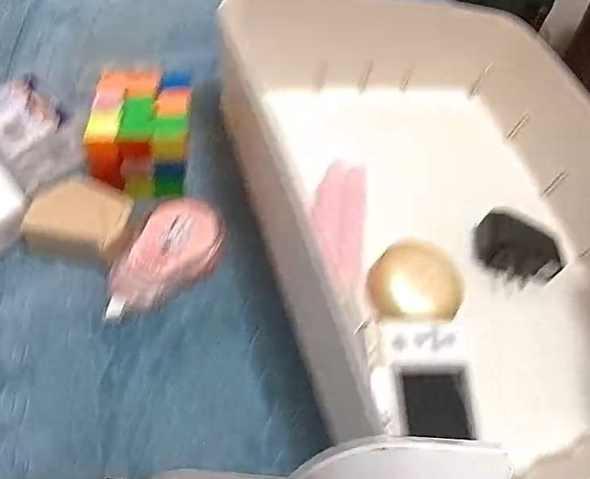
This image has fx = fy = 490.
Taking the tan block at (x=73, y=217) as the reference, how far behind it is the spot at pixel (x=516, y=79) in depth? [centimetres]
13.0

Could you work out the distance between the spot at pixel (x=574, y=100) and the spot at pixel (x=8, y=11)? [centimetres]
53.5

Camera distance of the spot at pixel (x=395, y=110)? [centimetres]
39.1

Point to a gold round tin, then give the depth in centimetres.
(x=414, y=290), 27.4 centimetres

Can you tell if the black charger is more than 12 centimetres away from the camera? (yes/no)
Yes

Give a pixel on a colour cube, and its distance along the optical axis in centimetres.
(x=140, y=131), 26.1 centimetres

